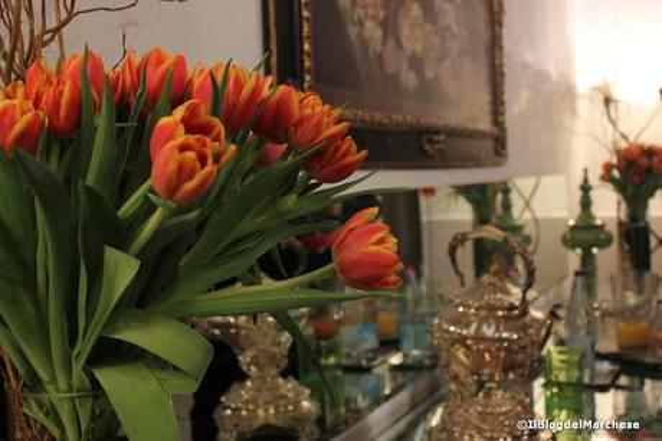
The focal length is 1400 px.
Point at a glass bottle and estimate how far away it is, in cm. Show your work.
Pixel: (582, 324)
Endpoints: (576, 271), (587, 381)
Span in pixels = √((587 − 576)² + (381 − 271)²) = 111 px
Physical span ≈ 26.3 cm
Distance from the camera = focal length × physical span ÷ span in pixels = 1400 × 26.3 ÷ 111 = 331.7 cm
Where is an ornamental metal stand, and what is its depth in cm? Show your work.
Pixel: (587, 237)
Endpoints: (585, 169), (593, 300)
Span in pixels = √((593 − 585)² + (300 − 169)²) = 131 px
Physical span ≈ 41.6 cm
Distance from the camera = focal length × physical span ÷ span in pixels = 1400 × 41.6 ÷ 131 = 444.6 cm
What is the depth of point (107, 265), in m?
1.82
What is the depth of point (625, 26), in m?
5.26
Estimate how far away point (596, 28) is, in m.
5.25
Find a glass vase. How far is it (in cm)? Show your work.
Pixel: (633, 241)
Endpoints: (632, 203), (639, 287)
Span in pixels = √((639 − 632)² + (287 − 203)²) = 84 px
Physical span ≈ 26.6 cm
Distance from the camera = focal length × physical span ÷ span in pixels = 1400 × 26.6 ÷ 84 = 443.3 cm
